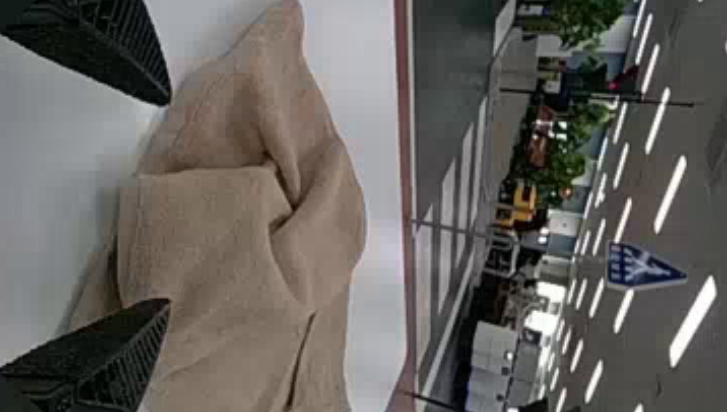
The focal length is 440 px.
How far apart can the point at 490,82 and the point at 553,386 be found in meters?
6.381

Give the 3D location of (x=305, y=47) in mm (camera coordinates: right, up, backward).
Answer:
(-55, 150, -412)

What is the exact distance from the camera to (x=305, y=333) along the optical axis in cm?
51.5

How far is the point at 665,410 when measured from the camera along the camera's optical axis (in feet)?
16.105

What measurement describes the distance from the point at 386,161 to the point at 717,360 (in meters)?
4.846

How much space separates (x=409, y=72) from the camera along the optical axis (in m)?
3.180

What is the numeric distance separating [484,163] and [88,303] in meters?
7.144

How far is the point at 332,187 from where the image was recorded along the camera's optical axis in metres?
0.428

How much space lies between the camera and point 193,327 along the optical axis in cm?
27.9

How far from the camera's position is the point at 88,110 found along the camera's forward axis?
23.0 centimetres

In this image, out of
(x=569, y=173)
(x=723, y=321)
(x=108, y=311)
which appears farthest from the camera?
(x=569, y=173)

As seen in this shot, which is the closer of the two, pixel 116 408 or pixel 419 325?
pixel 116 408

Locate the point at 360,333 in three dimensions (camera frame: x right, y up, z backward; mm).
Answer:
(-6, -206, -713)

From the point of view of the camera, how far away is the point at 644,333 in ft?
19.549

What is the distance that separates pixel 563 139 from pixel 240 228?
1150.4 cm

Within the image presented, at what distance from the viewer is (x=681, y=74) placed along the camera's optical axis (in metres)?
6.942

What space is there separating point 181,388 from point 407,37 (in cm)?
299.6

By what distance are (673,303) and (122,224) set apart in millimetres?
6438

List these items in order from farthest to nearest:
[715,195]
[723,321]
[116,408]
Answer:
[715,195] → [723,321] → [116,408]

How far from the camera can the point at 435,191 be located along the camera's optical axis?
15.032 ft

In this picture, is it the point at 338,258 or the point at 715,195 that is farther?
the point at 715,195

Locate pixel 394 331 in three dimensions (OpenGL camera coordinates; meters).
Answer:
(0.063, -0.256, -0.902)

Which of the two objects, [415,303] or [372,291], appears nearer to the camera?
[372,291]
